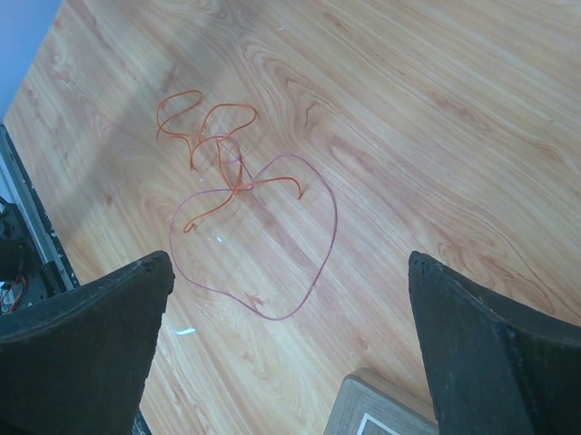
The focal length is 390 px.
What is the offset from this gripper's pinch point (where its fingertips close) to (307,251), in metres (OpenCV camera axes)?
(0.017, 0.013, 0.196)

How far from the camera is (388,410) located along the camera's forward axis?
270 mm

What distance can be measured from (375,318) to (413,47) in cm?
22.0

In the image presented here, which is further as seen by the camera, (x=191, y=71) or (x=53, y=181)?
(x=53, y=181)

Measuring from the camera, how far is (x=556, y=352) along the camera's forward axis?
0.192 feet

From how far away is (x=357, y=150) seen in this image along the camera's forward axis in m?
0.33

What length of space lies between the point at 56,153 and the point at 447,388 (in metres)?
0.64

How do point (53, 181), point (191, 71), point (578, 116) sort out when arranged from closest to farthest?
point (578, 116) < point (191, 71) < point (53, 181)

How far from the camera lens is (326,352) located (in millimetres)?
326

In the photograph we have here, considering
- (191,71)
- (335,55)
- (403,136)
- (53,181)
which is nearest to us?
(403,136)

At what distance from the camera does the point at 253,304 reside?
370 millimetres

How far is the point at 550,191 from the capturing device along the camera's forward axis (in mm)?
251

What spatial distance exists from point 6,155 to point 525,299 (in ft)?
2.58

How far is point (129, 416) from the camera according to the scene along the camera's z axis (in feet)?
0.38

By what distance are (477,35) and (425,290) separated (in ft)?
0.81

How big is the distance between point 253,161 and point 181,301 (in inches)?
6.69

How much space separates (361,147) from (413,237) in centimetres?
8.8

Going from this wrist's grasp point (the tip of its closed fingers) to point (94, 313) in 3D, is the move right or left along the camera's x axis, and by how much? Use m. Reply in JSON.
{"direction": "left", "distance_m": 0.046}

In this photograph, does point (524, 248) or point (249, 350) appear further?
point (249, 350)

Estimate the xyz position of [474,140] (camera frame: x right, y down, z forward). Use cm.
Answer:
(13.4, -5.7, 27.9)

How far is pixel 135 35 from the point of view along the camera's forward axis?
0.51 meters

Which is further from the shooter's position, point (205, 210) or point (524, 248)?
point (205, 210)

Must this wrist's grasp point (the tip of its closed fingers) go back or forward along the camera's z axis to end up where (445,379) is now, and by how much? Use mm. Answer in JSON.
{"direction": "back", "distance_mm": 43}

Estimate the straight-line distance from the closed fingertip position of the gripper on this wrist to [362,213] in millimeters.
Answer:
183

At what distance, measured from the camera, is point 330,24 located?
1.162 feet

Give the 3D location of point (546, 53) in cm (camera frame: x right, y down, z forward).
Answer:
(17.6, -11.3, 26.0)

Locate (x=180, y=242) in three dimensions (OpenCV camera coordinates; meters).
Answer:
(-0.121, 0.027, 0.431)
